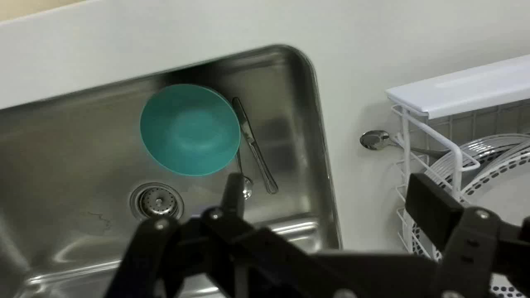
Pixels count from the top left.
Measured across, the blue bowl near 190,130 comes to 177 millimetres.
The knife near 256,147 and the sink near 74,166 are 371 millimetres apart.
